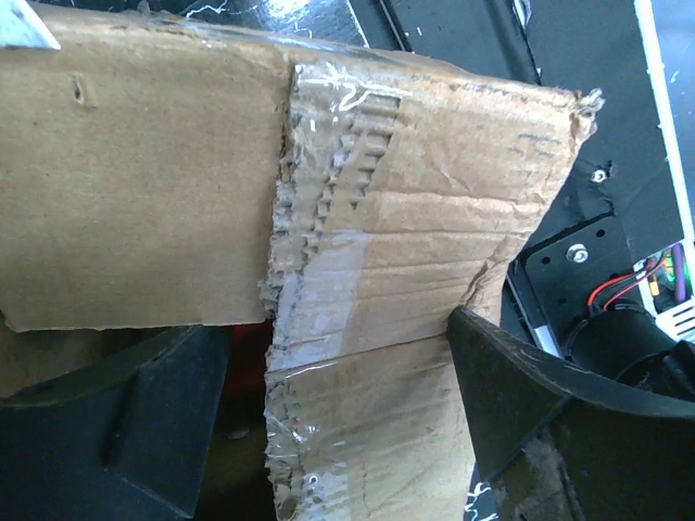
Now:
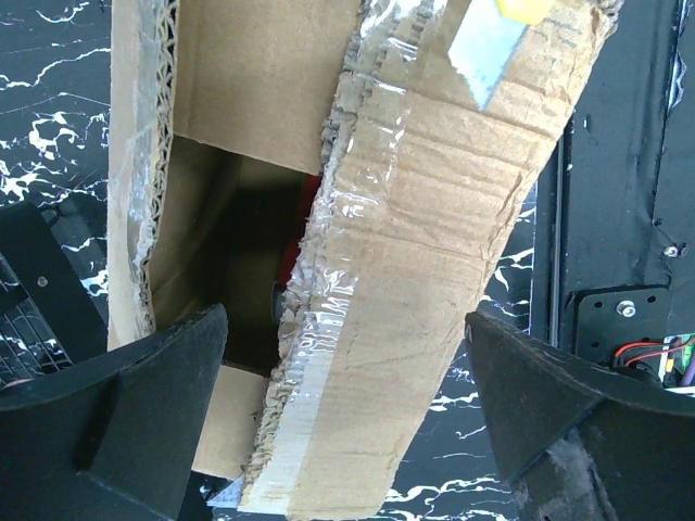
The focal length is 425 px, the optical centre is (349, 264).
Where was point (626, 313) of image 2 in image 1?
[578, 258]
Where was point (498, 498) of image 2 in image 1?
hidden
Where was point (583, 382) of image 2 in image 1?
on the gripper
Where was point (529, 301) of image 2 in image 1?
hidden
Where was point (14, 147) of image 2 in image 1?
out of view
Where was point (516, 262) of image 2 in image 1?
hidden
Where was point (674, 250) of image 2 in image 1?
[601, 173]
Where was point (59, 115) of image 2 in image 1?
out of view
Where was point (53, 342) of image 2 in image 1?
hidden
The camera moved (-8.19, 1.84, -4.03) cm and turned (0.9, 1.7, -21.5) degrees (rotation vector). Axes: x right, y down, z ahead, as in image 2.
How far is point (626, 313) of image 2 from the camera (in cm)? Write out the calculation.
Same point in image 1: (578, 258)
Lens distortion: small
Corrected for the turn = (578, 258) rotated by (-0.9, -1.7, 21.5) degrees = (548, 345)
Disparity in x = 548 - 626 = -78 px
Pixels from centre = 548 - 349 = 199 px
Depth = (focal length * move right - pixels from centre * move ahead) / disparity = (425 * (-8.19) - 199 * (-4.03)) / (-78) = (-3480.75 - (-801.97)) / (-78) = -2678.78 / (-78) = 34.3 cm
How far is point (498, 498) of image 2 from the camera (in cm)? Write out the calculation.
Same point in image 1: hidden, so can't triangulate
Depth: about 46.8 cm
